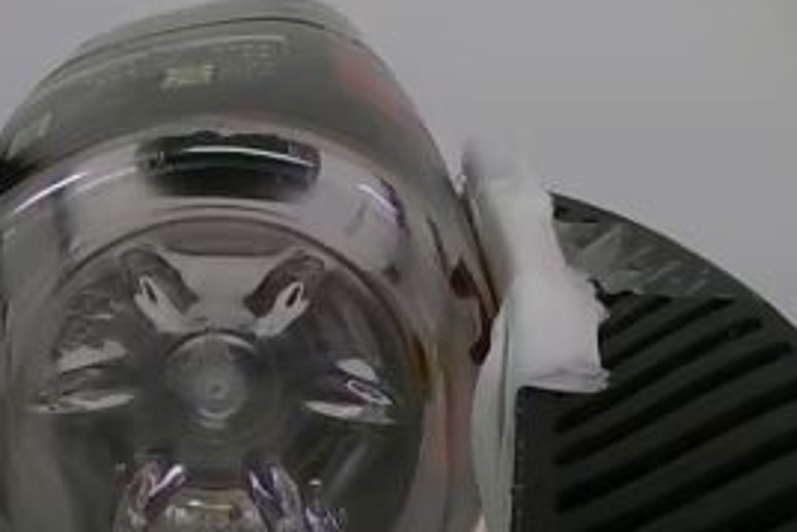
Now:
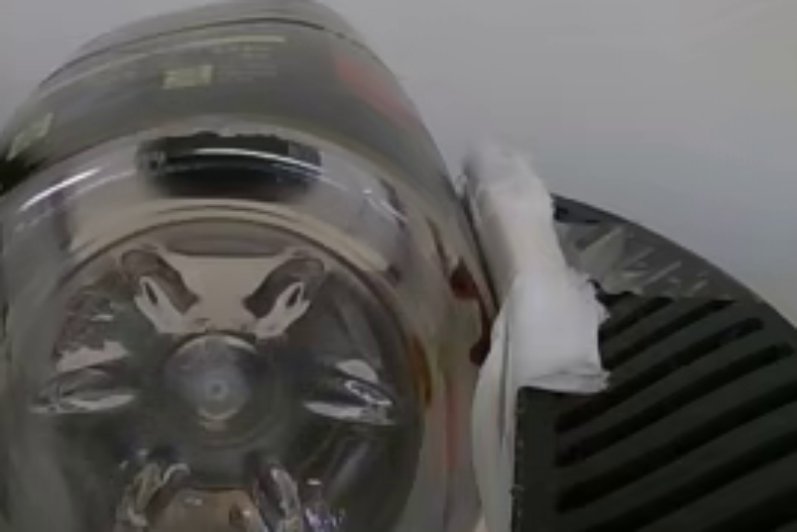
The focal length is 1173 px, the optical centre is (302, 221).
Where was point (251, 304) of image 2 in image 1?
moved
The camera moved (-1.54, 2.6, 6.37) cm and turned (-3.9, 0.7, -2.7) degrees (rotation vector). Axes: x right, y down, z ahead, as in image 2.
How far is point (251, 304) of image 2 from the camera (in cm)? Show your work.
In image 1: it moved, so can't triangulate
Depth ≈ 10.7 cm
